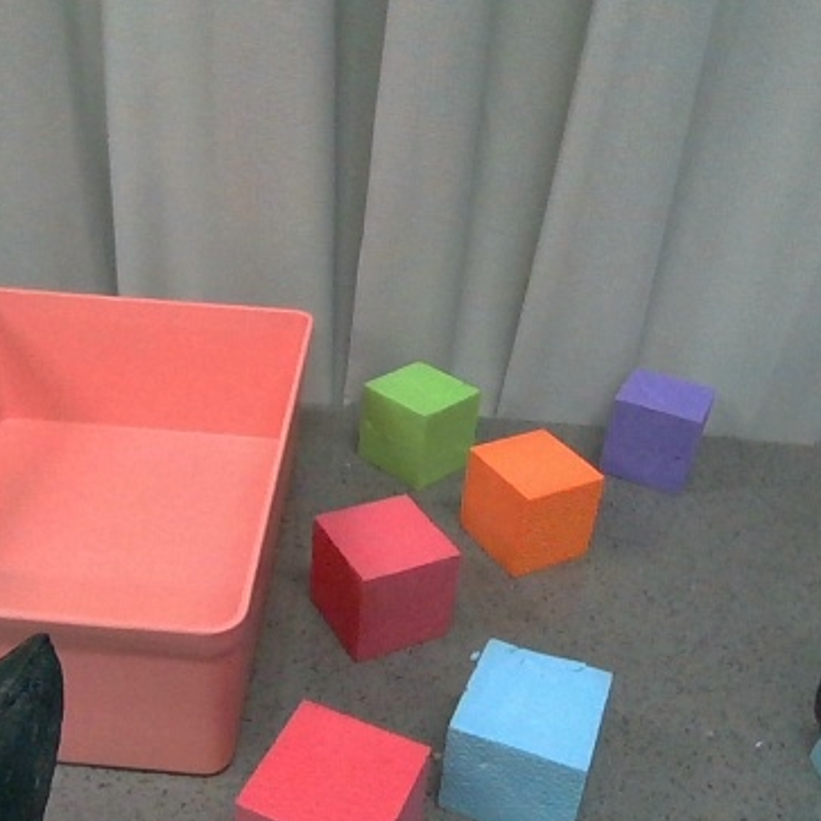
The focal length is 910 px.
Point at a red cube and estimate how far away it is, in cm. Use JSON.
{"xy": [383, 562], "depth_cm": 46.9}
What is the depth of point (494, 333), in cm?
70.8
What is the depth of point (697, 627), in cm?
53.1
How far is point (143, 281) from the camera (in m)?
0.692
